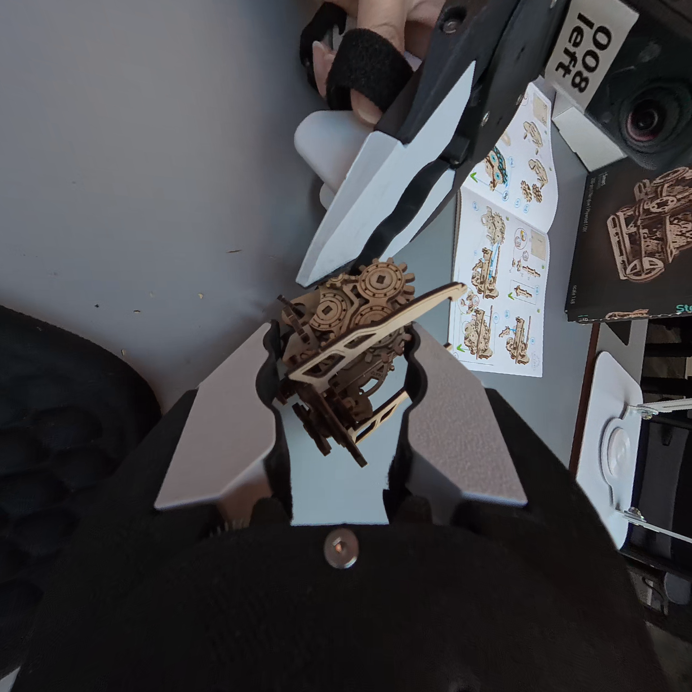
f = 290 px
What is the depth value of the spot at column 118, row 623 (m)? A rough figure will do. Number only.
0.04
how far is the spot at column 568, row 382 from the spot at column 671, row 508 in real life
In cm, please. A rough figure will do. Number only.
106
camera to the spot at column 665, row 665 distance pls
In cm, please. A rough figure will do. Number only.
276
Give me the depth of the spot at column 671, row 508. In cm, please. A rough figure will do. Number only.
90
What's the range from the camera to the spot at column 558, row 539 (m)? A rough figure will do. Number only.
0.05
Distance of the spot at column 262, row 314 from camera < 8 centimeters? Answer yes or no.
no
